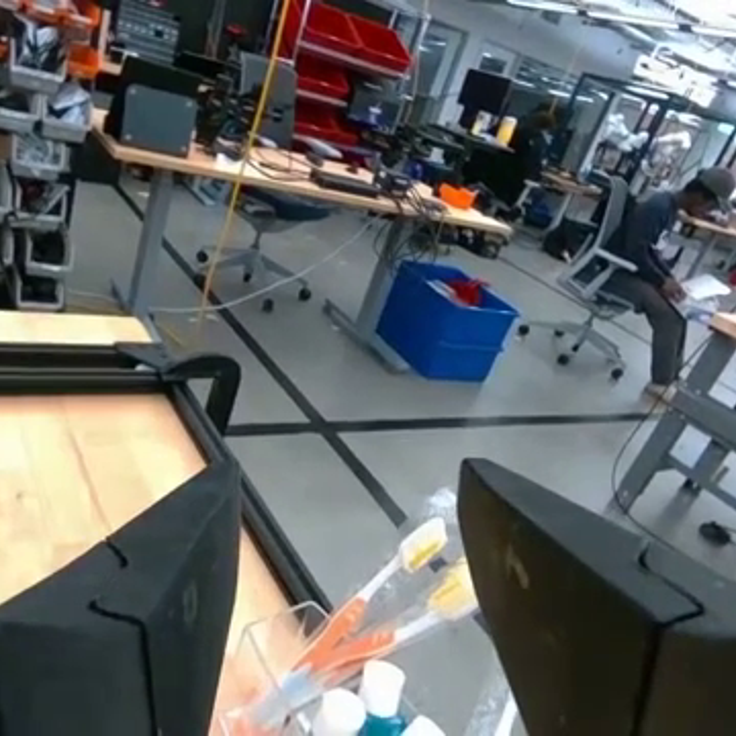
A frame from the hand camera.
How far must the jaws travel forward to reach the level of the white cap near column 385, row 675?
About 180 mm.
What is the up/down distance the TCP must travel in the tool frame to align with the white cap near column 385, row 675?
Down: 224 mm.
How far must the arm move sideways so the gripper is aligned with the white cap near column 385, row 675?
Right: 43 mm.
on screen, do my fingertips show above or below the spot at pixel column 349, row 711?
Above.
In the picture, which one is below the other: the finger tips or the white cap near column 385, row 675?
The white cap near column 385, row 675.
